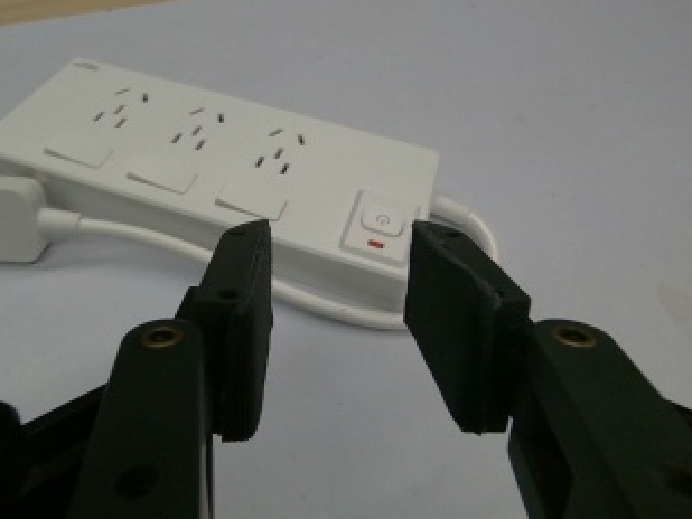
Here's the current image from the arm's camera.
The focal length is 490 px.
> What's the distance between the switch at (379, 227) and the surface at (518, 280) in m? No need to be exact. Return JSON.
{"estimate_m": 0.08}
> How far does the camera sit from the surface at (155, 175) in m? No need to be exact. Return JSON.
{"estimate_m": 0.22}
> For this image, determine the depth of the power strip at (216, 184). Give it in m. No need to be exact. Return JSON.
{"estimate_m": 0.22}
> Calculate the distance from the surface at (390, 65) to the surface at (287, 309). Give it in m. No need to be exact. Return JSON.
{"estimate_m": 0.21}
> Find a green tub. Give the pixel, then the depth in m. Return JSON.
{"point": null, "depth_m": null}
